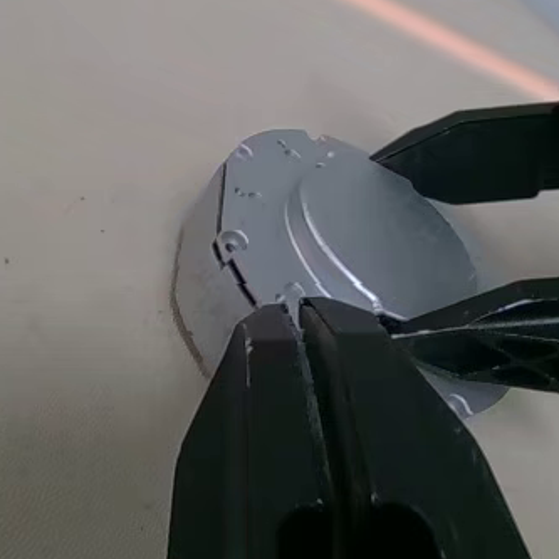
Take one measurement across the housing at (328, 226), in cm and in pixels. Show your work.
Real size ≈ 7.3 cm
Endpoints: (172, 271), (426, 199)
Size in pixels = sqrt((426 - 172)^2 + (271 - 199)^2) = 264 px
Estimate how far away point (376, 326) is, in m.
0.083
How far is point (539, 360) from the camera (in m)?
0.124
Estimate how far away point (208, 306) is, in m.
0.151
